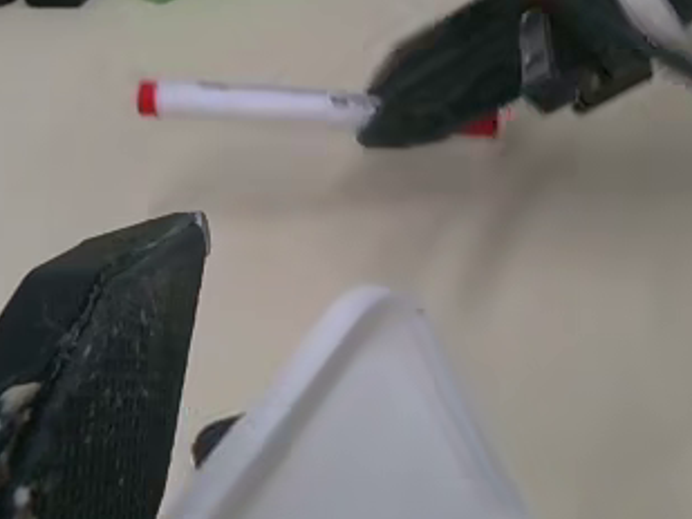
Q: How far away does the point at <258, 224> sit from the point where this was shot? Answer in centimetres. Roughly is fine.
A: about 34 cm
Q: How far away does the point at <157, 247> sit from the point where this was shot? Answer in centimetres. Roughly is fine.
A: about 9 cm
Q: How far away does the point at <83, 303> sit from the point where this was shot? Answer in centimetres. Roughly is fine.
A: about 8 cm
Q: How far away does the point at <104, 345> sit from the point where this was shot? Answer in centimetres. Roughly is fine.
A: about 8 cm
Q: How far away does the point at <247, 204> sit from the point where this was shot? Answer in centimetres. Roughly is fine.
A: about 35 cm
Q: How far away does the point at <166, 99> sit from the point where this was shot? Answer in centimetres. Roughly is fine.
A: about 32 cm
